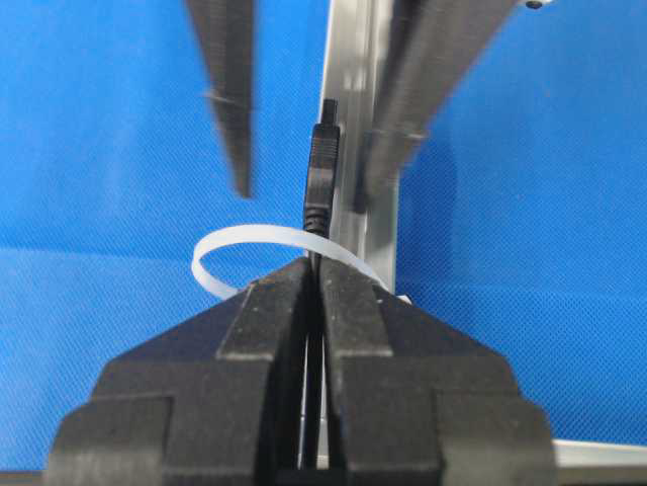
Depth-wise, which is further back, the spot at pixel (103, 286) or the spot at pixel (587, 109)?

spot at pixel (587, 109)

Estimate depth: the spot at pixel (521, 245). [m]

0.241

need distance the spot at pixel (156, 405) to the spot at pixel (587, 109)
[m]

0.244

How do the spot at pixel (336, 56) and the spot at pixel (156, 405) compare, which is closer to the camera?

spot at pixel (156, 405)

